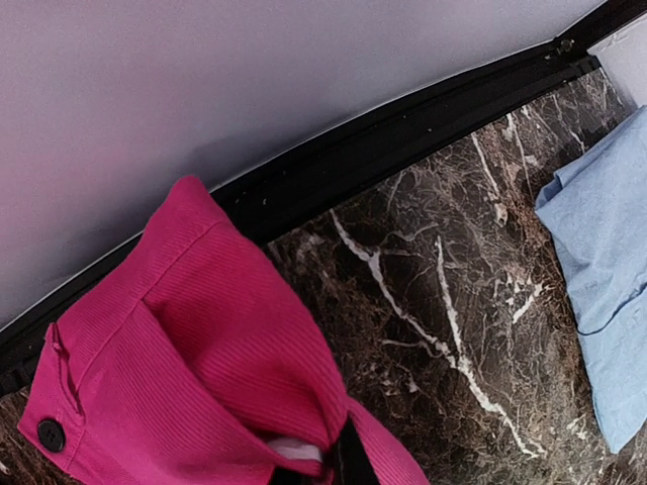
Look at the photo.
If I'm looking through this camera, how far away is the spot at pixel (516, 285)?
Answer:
Roughly 8.8 inches from the viewpoint.
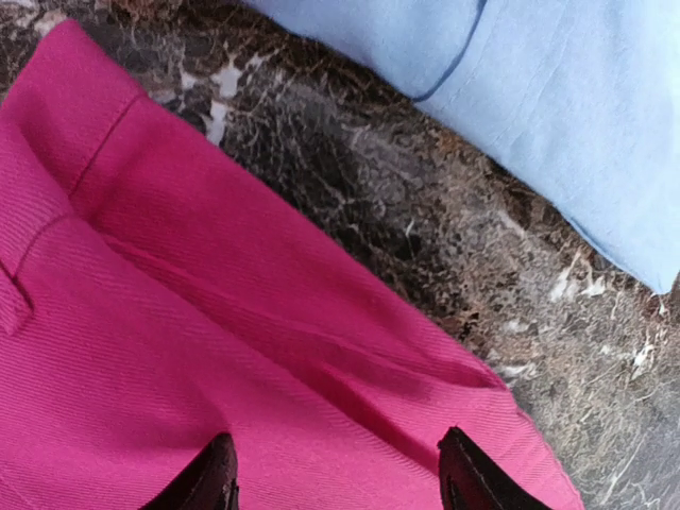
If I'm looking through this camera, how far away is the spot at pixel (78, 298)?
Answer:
Roughly 3.1 inches from the viewpoint.
